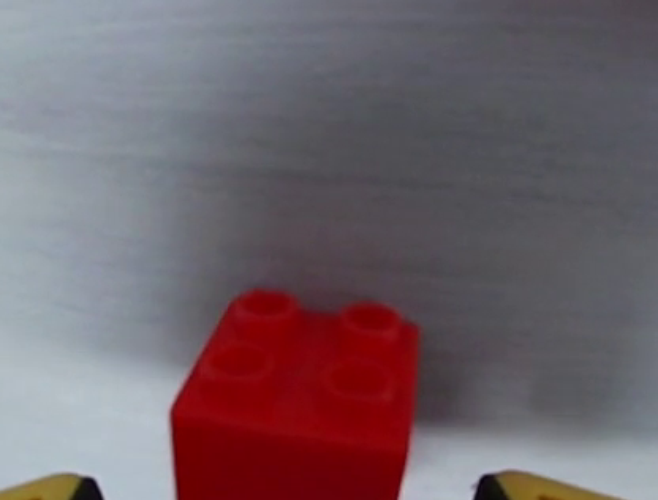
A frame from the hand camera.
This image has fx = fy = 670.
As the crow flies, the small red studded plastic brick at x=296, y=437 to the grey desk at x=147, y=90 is 0.055 metres.
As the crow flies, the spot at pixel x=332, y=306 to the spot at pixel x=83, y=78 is 0.054 metres.
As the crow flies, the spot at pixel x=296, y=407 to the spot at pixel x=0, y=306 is 0.071 metres.
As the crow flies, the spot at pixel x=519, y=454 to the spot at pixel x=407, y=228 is 0.049 metres.
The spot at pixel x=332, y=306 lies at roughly 0.107 metres from the camera.
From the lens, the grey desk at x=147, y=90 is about 0.097 metres away.
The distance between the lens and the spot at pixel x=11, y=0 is 0.094 metres.
